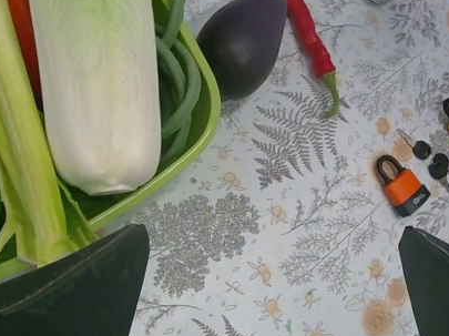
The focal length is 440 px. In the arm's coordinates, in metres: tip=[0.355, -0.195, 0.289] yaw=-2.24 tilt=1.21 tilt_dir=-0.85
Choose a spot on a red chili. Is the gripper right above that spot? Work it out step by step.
Red chili: pixel (305, 30)
Spot straight below the gripper: (145, 282)
Gap right in the image ≈ 0.145 m
Gap up in the image ≈ 0.282 m
Image right, in the arm's axes = (cos(yaw), sin(yaw)) = (cos(-2.24), sin(-2.24)) = (-0.620, -0.784)
Image up, in the arm's axes = (-sin(yaw), cos(yaw)) = (0.784, -0.620)
Move = gap right × image right + gap up × image up = 0.145 × (-0.620, -0.784) + 0.282 × (0.784, -0.620) = (0.131, -0.289) m
Goal = tip + move = (0.355, -0.195) + (0.131, -0.289) = (0.486, -0.484) m
Length of the move = √(0.131² + (-0.289)²) = 0.317 m
Lined up (within 0.02 m)? 0.317 ≥ 0.02, so no
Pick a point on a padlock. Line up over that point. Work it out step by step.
Padlock: pixel (406, 194)
Spot straight below the gripper: (145, 282)
Gap right in the image ≈ 0.276 m
Gap up in the image ≈ 0.106 m
Image right, in the arm's axes = (cos(yaw), sin(yaw)) = (cos(-2.24), sin(-2.24)) = (-0.620, -0.784)
Image up, in the arm's axes = (-sin(yaw), cos(yaw)) = (0.784, -0.620)
Move = gap right × image right + gap up × image up = 0.276 × (-0.620, -0.784) + 0.106 × (0.784, -0.620) = (-0.088, -0.282) m
Goal = tip + move = (0.355, -0.195) + (-0.088, -0.282) = (0.267, -0.477) m
Length of the move = √((-0.088)² + (-0.282)²) = 0.295 m
Lined up before the move (within 0.02 m)? 0.295 ≥ 0.02, so no
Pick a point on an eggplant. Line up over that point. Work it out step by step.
Eggplant: pixel (238, 39)
Spot straight below the gripper: (145, 282)
Gap right in the image ≈ 0.049 m
Gap up in the image ≈ 0.210 m
Image right, in the arm's axes = (cos(yaw), sin(yaw)) = (cos(-2.24), sin(-2.24)) = (-0.620, -0.784)
Image up, in the arm's axes = (-sin(yaw), cos(yaw)) = (0.784, -0.620)
Move = gap right × image right + gap up × image up = 0.049 × (-0.620, -0.784) + 0.210 × (0.784, -0.620) = (0.134, -0.169) m
Goal = tip + move = (0.355, -0.195) + (0.134, -0.169) = (0.489, -0.364) m
Length of the move = √(0.134² + (-0.169)²) = 0.216 m
Lined up before the move (within 0.02 m)? 0.216 ≥ 0.02, so no
